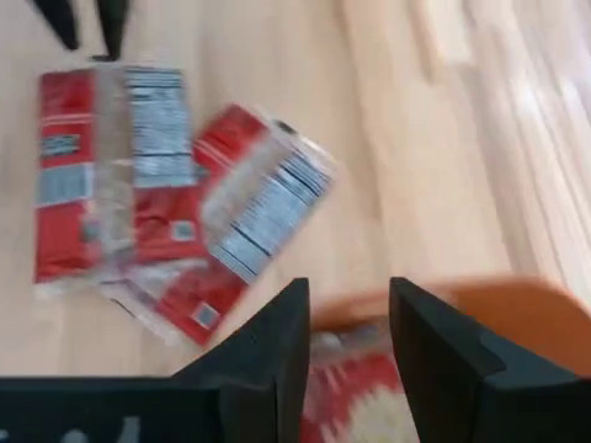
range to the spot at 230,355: 0.064 m.
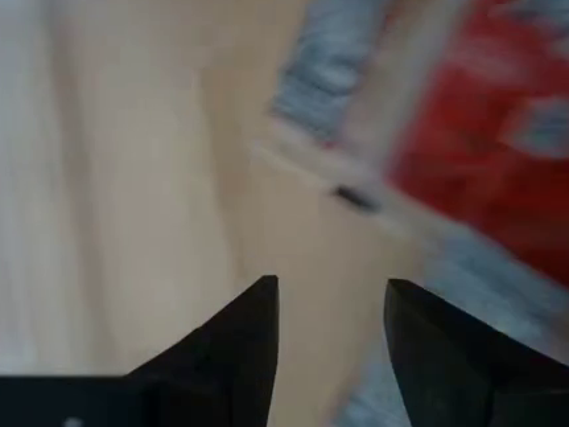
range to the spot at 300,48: 0.173 m.
